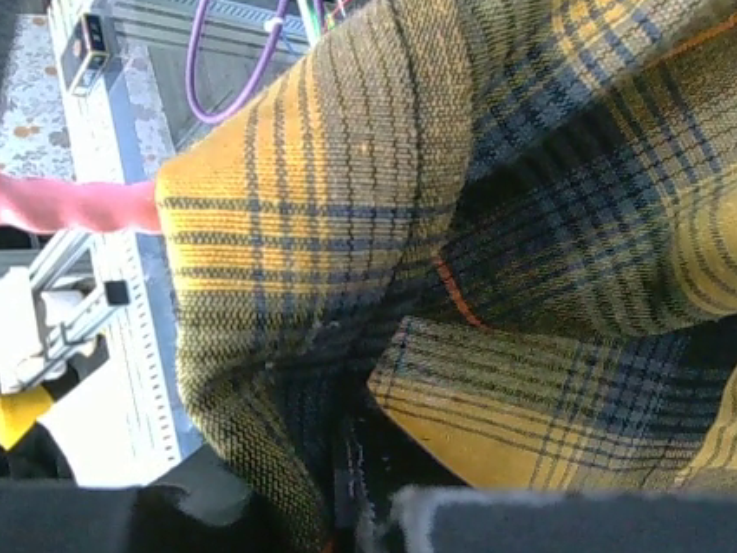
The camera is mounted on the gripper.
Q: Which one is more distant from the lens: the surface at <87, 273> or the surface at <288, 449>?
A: The surface at <87, 273>.
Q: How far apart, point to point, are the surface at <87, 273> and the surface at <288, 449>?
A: 86.4 centimeters.
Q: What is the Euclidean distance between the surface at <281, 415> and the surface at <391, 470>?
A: 1.5 centimeters.
